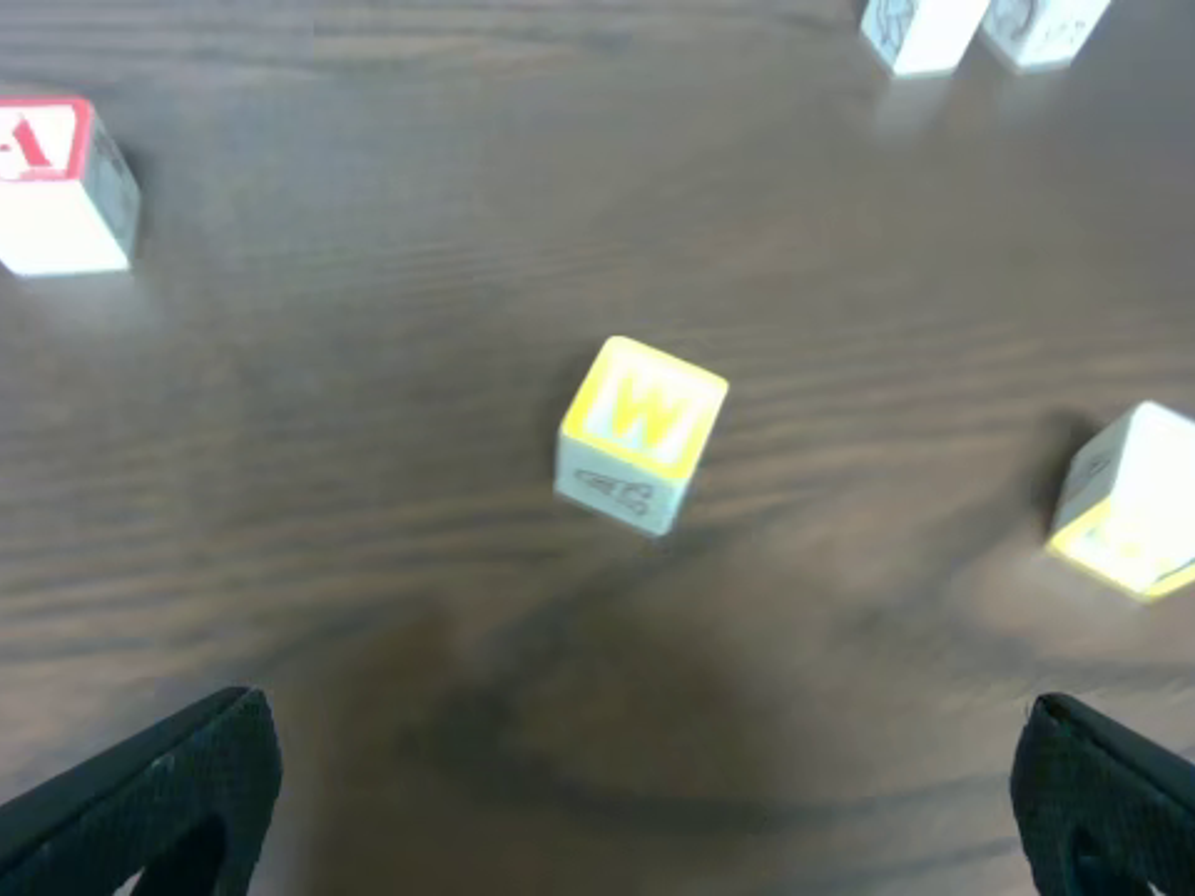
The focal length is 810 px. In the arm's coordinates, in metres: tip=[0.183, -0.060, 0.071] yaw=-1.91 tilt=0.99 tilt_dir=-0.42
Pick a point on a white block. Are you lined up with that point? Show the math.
White block: at (1148, 518)
Spot straight below the gripper: (579, 812)
Error right in the image ≈ 0.126 m
Error up in the image ≈ 0.061 m
Image right, in the arm's axes = (cos(yaw), sin(yaw)) = (cos(-1.91), sin(-1.91)) = (-0.333, -0.943)
Image up, in the arm's axes = (-sin(yaw), cos(yaw)) = (0.943, -0.333)
Move = error right × image right + error up × image up = 0.126 × (-0.333, -0.943) + 0.061 × (0.943, -0.333) = (0.016, -0.139) m
Goal = tip + move = (0.183, -0.060) + (0.016, -0.139) = (0.199, -0.199) m
Length of the move = √(0.016² + (-0.139)²) = 0.140 m
Lined up (within 0.02 m)? 0.140 ≥ 0.02, so no
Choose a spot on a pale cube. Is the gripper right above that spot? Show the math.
Pale cube: at (1034, 36)
Spot straight below the gripper: (579, 812)
Error right in the image ≈ 0.155 m
Error up in the image ≈ 0.265 m
Image right, in the arm's axes = (cos(yaw), sin(yaw)) = (cos(-1.91), sin(-1.91)) = (-0.333, -0.943)
Image up, in the arm's axes = (-sin(yaw), cos(yaw)) = (0.943, -0.333)
Move = error right × image right + error up × image up = 0.155 × (-0.333, -0.943) + 0.265 × (0.943, -0.333) = (0.198, -0.234) m
Goal = tip + move = (0.183, -0.060) + (0.198, -0.234) = (0.381, -0.294) m
Length of the move = √(0.198² + (-0.234)²) = 0.307 m
Lined up (within 0.02 m)? 0.307 ≥ 0.02, so no
